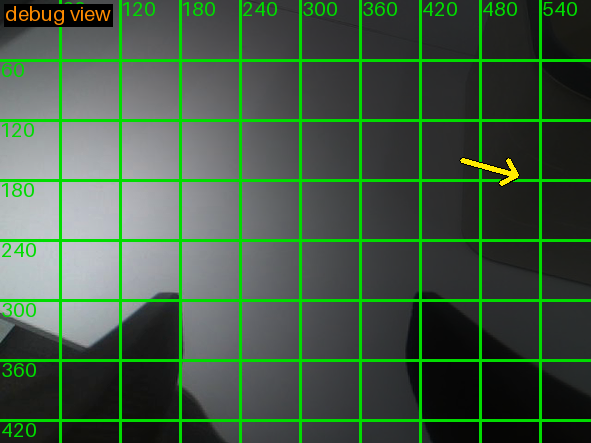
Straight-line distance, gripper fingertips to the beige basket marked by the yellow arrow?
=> about 294 mm
